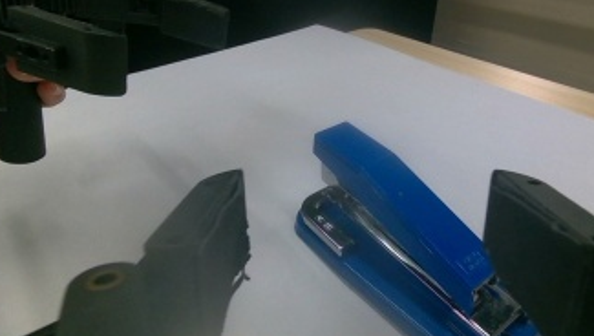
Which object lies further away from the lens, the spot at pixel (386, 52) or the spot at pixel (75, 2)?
The spot at pixel (386, 52)

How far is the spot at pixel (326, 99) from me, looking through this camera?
14.8 in

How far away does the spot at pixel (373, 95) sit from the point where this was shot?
14.7 in

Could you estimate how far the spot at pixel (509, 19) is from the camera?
49.7 in

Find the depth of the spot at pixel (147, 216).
10.2 in

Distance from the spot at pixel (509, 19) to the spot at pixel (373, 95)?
46.1 in

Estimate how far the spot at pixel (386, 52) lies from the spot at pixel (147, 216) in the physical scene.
13.1 in

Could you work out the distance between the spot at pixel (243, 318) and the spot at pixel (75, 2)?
7.0 in

